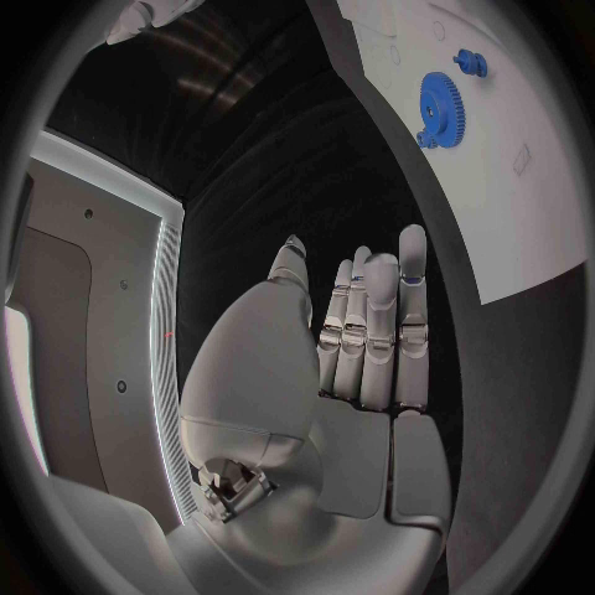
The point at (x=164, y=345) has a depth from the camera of 40.3 inches.
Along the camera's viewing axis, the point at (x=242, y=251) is 26.8 inches out.
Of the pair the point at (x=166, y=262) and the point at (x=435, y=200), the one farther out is the point at (x=166, y=262).
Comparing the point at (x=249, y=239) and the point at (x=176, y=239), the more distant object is the point at (x=176, y=239).
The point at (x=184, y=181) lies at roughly 43.1 inches from the camera.
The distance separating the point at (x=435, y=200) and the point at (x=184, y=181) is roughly 64.6 inches.
